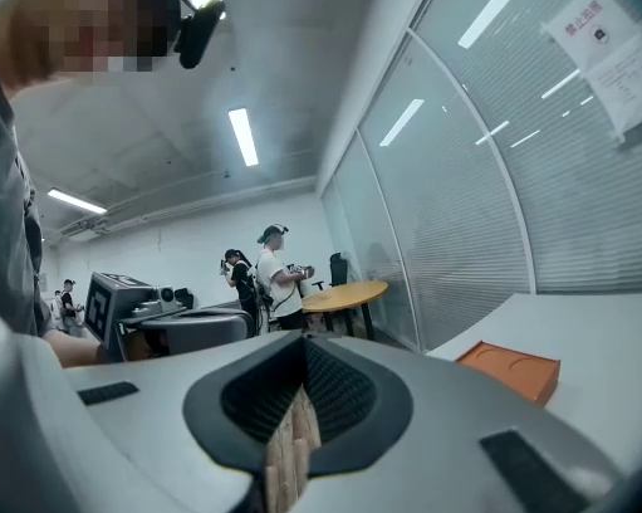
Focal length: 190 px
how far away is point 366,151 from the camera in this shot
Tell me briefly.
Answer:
Depth: 1.76 m.
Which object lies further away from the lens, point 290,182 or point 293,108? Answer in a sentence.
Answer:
I think point 290,182.
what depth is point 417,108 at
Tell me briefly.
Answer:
0.99 m.
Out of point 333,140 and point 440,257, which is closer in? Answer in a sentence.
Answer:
The nearer one is point 440,257.
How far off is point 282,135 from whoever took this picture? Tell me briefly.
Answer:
Roughly 3.13 m from the viewpoint.
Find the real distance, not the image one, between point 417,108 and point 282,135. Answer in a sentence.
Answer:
It comes to 2.89 m.
